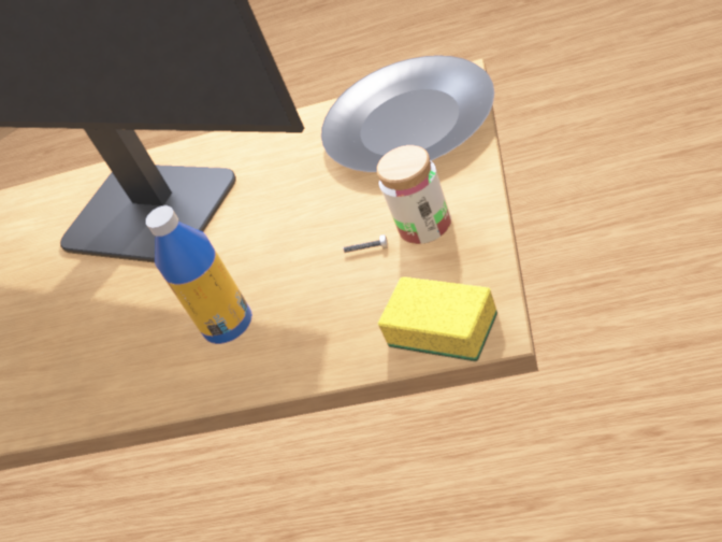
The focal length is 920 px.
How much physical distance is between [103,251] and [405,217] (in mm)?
430

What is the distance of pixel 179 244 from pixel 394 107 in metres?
0.409

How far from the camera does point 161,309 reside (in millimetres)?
1089

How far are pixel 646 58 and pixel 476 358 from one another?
5.964 feet

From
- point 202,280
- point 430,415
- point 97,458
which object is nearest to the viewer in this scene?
point 202,280

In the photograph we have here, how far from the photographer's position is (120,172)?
1.191 metres

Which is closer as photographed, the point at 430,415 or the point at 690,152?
the point at 430,415

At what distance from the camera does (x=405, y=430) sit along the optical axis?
189.3 cm

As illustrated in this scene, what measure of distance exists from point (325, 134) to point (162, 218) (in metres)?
0.334

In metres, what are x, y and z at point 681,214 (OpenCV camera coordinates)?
(0.708, -0.125, 2.059)

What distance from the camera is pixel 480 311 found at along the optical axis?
886 millimetres

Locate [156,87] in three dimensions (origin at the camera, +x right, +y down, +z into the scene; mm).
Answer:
(-227, -203, 1014)

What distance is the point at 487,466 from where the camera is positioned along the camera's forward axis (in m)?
1.780

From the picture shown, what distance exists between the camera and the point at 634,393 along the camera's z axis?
1.791 m

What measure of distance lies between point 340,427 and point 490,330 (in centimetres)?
108.6

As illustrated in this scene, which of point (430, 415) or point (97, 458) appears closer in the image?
point (430, 415)

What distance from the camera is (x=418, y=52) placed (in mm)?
2822

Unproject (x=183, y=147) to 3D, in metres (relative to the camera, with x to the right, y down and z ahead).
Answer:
(-0.255, -0.176, 1.312)

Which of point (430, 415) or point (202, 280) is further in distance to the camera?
point (430, 415)

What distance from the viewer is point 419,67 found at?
1234mm

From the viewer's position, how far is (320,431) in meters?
1.957

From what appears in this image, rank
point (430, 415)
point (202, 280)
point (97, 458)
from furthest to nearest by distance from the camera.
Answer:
point (97, 458) > point (430, 415) > point (202, 280)

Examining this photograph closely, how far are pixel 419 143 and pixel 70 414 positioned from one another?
52.4 cm
